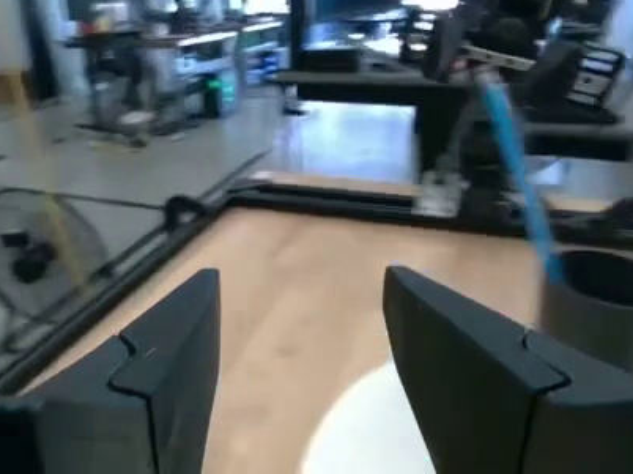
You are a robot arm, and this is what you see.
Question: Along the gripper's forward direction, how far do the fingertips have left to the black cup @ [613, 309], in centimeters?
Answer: Roughly 15.6 centimeters.

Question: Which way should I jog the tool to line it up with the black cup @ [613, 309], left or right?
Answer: Pretty sure it's right.

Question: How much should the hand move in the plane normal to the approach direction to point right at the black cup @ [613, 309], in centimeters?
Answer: It's 19.8 centimeters to the right and 10.5 centimeters down in the gripper's frame.

